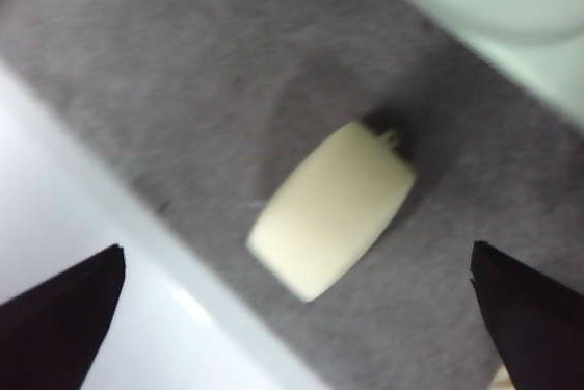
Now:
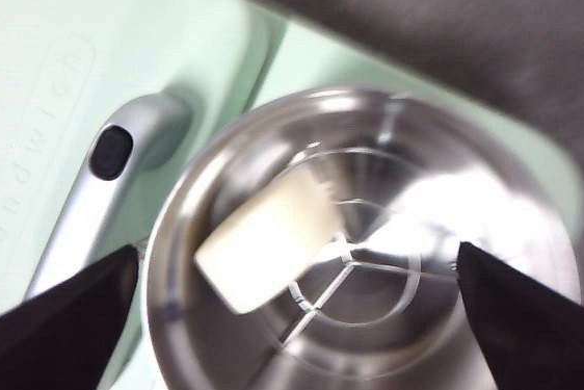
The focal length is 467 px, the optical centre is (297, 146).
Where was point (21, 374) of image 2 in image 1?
on the gripper
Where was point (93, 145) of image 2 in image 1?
out of view
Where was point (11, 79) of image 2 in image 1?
out of view
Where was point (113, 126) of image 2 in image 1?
out of view
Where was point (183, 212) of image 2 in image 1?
out of view
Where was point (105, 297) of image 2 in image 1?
on the gripper
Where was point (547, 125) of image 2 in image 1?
out of view
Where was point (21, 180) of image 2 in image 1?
out of view
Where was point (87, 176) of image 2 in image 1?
out of view
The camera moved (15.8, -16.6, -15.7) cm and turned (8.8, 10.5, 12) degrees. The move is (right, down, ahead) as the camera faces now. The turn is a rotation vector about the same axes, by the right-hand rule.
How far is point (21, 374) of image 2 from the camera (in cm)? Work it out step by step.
Same point in image 1: it moves with the camera, so can't triangulate
Depth ≈ 7.9 cm
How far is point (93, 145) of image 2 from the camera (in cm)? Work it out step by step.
Same point in image 1: out of view, so can't triangulate
Depth ≈ 19.2 cm
